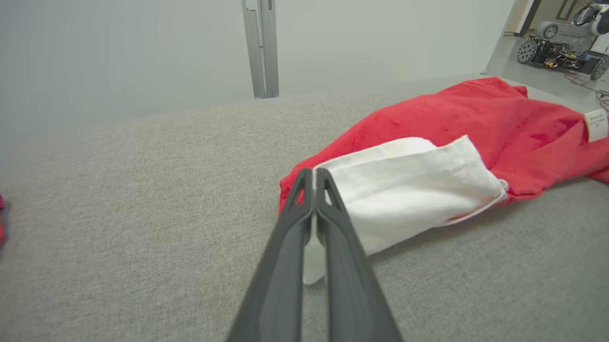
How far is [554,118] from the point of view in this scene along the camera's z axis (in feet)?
0.884

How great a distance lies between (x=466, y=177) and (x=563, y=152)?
0.177 metres

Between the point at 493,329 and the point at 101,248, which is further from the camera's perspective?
the point at 101,248

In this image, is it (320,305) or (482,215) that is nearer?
(320,305)

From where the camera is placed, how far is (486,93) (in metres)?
0.330

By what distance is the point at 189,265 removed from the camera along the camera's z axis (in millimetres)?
159

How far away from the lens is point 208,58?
59.6cm

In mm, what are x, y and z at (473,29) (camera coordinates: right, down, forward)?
(636, -505, 846)

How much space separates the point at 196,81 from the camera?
617 mm

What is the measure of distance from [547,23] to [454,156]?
9.658 ft

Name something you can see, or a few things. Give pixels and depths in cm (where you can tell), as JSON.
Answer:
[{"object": "metal post", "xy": [261, 47], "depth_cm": 63.0}, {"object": "wheeled machine", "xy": [561, 38]}]

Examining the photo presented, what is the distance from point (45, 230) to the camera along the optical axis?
17.7 cm

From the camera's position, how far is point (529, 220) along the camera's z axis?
19.6cm

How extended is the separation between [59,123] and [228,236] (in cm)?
68.7

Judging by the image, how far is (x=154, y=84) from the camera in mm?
585

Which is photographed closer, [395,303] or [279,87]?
[395,303]

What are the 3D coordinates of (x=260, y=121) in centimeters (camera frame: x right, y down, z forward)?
(-5.9, -5.7, 31.6)

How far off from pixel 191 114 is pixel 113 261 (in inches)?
9.29
